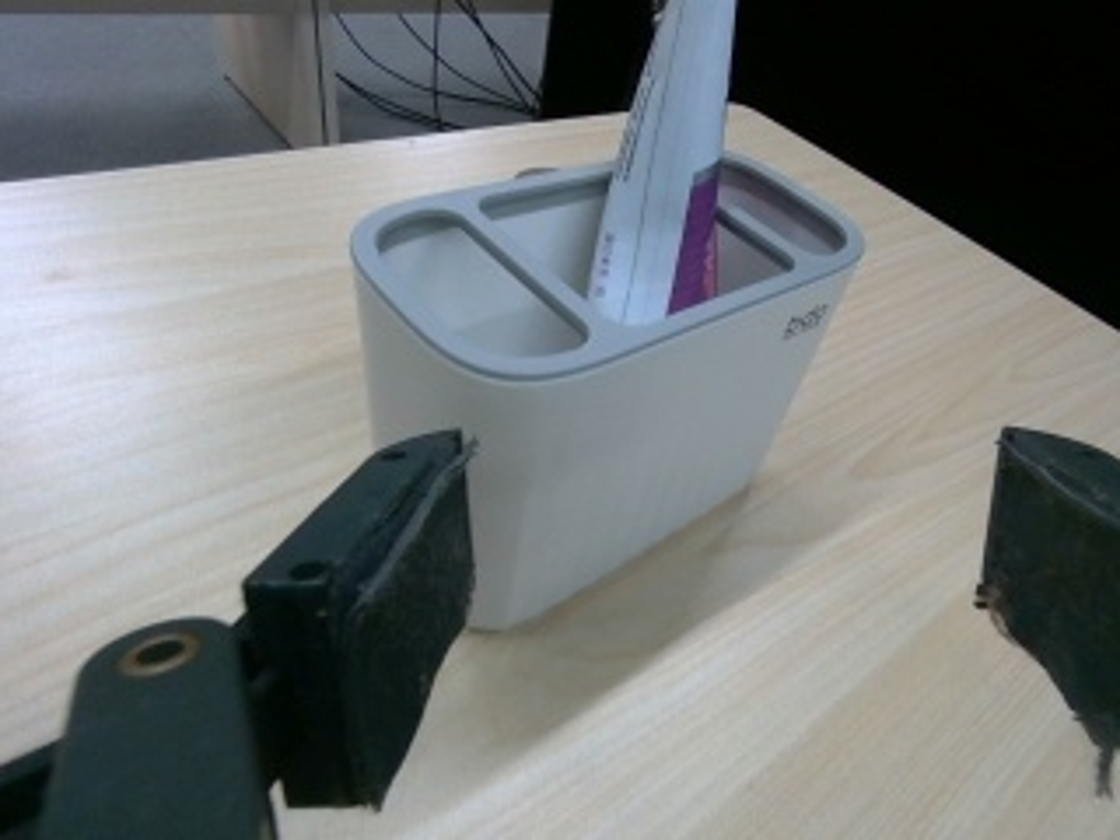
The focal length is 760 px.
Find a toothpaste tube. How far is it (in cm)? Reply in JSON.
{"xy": [652, 271], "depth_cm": 23.1}
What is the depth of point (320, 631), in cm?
6.5
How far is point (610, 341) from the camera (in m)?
0.174
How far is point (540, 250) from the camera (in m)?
0.237
